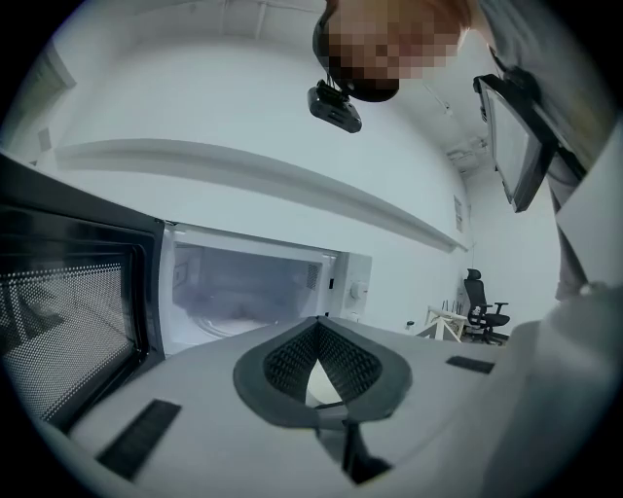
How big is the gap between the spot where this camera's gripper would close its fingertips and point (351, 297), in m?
0.21

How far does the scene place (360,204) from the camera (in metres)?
1.05

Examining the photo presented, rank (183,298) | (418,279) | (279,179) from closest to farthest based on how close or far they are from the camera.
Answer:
(183,298) < (279,179) < (418,279)

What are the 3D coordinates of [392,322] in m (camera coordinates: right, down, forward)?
(0.729, 0.676, 1.168)

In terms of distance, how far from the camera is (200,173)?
2.154ft

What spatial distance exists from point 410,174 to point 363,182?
0.64 meters

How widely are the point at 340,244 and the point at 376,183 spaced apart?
0.51 m

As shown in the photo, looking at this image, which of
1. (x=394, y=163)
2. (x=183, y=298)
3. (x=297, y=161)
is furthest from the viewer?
(x=394, y=163)

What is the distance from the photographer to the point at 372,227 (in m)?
1.09

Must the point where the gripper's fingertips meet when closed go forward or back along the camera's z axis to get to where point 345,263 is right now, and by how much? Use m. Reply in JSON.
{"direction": "forward", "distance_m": 0.190}

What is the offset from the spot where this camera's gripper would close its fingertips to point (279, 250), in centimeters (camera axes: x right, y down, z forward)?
(-6.7, -5.1, 14.6)

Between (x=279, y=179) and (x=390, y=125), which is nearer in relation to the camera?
(x=279, y=179)

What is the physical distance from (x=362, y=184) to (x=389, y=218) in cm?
47.1

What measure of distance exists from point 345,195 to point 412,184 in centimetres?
71.2

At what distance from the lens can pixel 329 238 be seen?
0.95m

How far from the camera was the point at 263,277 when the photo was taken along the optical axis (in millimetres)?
487

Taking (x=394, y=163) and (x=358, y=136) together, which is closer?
(x=358, y=136)

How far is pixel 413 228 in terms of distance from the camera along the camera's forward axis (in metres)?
1.30

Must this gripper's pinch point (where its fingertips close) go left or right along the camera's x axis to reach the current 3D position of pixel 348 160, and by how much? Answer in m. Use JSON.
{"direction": "right", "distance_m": 0.223}

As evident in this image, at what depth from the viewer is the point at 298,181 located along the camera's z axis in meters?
0.86

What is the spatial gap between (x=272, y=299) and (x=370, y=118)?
1.51 meters

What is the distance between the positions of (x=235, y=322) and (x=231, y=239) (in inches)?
8.12

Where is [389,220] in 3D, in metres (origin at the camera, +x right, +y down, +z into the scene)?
(0.660, -0.246, 1.168)

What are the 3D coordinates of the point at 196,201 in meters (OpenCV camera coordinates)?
(-0.638, -0.257, 0.657)

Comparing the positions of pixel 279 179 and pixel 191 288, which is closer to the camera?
pixel 191 288

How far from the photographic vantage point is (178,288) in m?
0.27

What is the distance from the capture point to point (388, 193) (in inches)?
38.50
